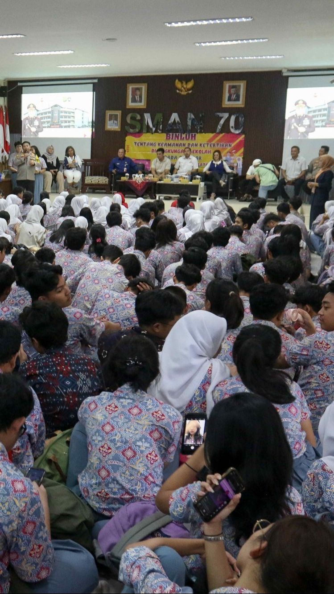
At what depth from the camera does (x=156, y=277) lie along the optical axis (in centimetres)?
523

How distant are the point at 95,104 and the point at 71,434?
1450 cm

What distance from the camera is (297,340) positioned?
2996 mm

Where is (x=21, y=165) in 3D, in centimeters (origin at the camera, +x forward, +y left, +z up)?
(1256, 318, 286)

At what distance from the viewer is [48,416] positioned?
2273mm

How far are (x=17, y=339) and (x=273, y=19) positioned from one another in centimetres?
731

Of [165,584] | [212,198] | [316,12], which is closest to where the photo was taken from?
[165,584]

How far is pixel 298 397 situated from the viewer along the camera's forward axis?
2039mm

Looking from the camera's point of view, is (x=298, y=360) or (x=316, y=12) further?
(x=316, y=12)

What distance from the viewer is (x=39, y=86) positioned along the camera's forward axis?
15789 millimetres

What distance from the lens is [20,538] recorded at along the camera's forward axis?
1390 millimetres

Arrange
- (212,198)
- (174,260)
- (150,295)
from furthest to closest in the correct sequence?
(212,198) > (174,260) > (150,295)

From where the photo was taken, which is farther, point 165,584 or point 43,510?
point 43,510

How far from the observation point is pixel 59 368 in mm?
2305

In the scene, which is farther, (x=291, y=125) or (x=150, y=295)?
(x=291, y=125)

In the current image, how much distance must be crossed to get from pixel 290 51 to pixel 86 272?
8.37 metres

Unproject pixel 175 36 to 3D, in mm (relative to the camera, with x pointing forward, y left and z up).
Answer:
(9305, -129, 4208)

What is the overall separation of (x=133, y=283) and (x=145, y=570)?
2667 mm

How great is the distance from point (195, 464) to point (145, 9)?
7362 mm

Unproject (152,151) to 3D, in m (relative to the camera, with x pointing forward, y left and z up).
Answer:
(14.77, 0.37, 3.72)

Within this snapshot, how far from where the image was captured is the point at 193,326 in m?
2.31

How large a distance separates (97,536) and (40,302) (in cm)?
115

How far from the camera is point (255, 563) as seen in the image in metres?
1.10
